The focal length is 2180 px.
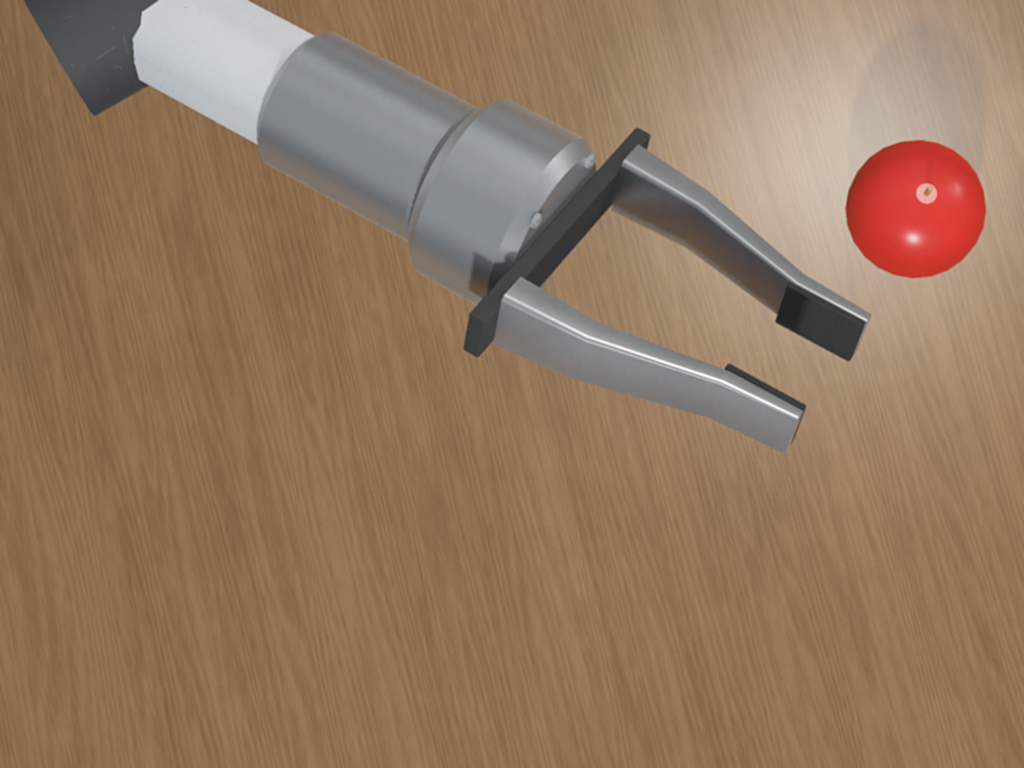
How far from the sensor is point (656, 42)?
39.70 inches

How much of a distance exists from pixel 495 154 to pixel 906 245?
0.311 m

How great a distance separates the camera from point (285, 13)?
1013mm

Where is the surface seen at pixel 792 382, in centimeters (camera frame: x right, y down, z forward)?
(12.6, -0.1, 98.2)

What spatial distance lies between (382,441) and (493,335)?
302 millimetres

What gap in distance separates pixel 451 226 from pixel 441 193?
1.1cm

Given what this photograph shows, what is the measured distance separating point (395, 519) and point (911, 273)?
0.252 m

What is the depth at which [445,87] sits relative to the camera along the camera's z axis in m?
1.006

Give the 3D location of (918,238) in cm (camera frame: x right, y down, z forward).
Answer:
(17.5, -6.3, 94.0)

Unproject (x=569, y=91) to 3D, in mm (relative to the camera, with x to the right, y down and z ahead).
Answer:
(26, -135, 1005)

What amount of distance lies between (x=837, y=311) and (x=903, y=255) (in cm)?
26.5

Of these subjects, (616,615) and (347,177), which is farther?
(616,615)

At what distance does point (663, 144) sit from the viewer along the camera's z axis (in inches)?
39.39

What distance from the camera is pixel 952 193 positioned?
93.9cm

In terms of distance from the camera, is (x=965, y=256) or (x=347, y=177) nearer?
(x=347, y=177)

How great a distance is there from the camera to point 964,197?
0.941m

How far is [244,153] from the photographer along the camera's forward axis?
1002 mm

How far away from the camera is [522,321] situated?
676 millimetres

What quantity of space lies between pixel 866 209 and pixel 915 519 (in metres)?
0.141

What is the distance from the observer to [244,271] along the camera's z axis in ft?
3.258

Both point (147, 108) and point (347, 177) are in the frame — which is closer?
point (347, 177)
